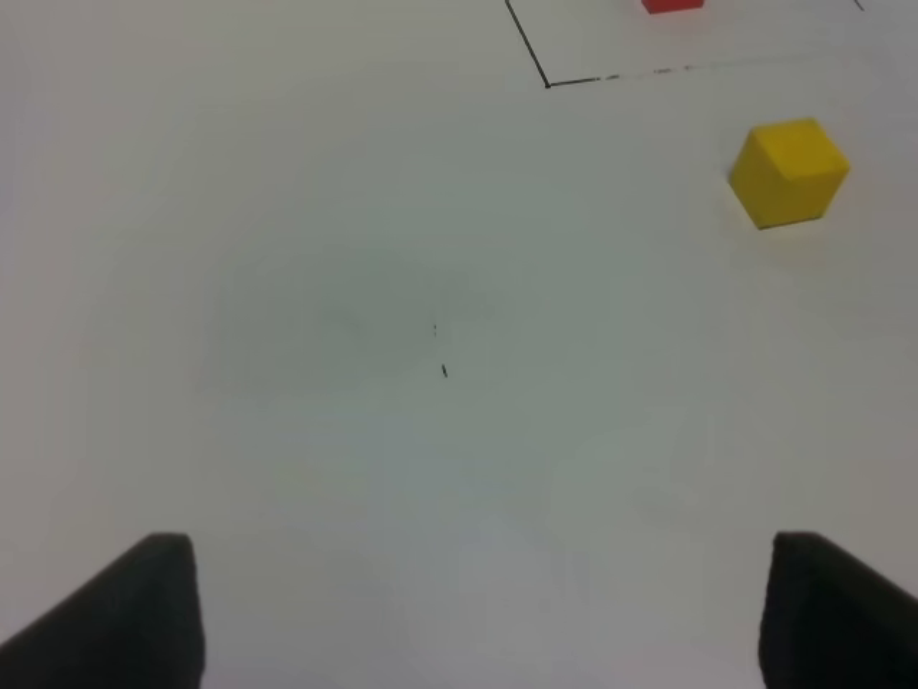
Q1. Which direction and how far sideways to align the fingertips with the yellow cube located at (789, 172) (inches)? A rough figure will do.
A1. 6 inches to the right

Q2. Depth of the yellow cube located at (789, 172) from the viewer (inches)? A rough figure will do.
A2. approximately 17 inches

